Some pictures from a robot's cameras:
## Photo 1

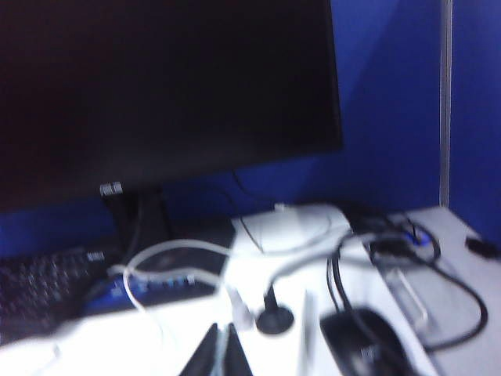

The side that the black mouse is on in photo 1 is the right.
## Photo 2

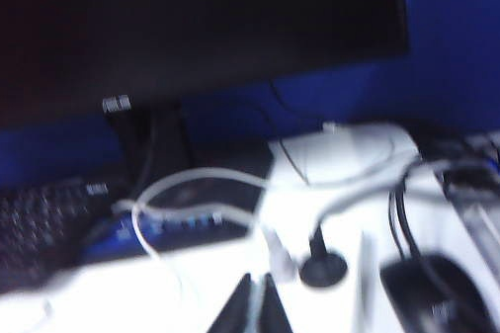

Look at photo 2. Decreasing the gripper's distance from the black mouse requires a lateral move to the right.
